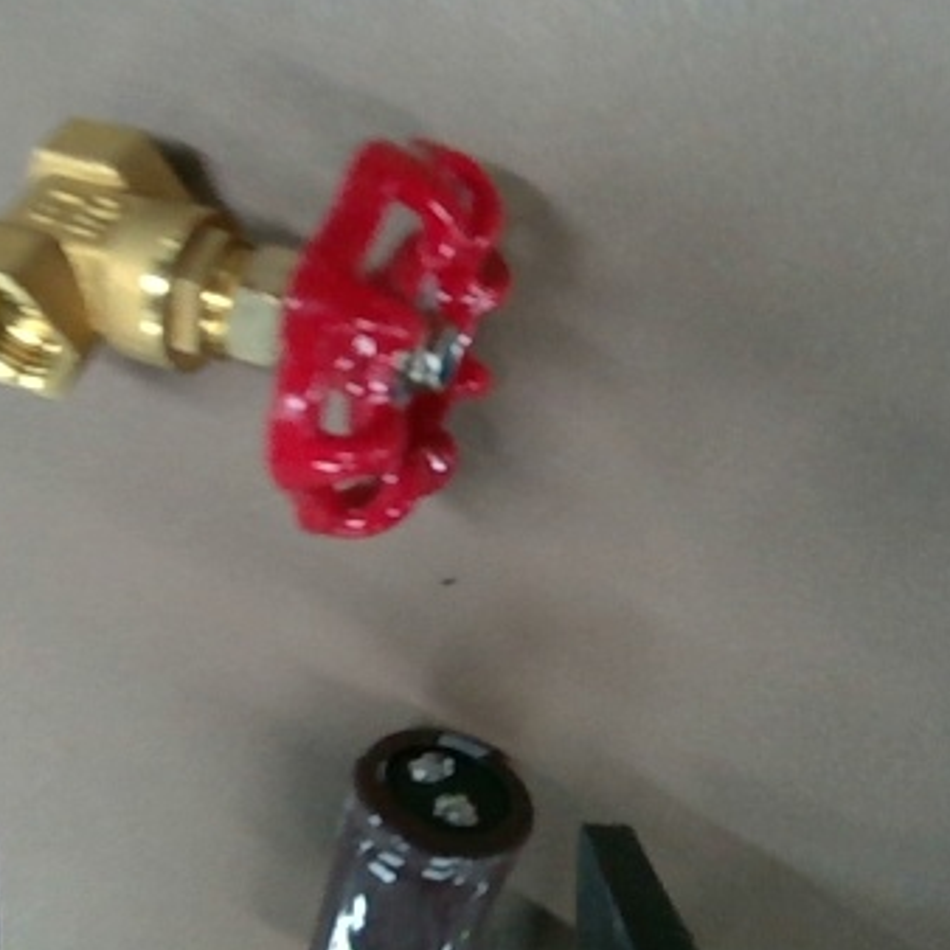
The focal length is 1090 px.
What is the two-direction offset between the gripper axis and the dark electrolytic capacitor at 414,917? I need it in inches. right: 0.8 in; down: 0.2 in
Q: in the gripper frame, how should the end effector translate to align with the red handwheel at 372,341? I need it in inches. right: 0.5 in; up: 3.2 in
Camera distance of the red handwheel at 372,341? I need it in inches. approximately 4.7 in
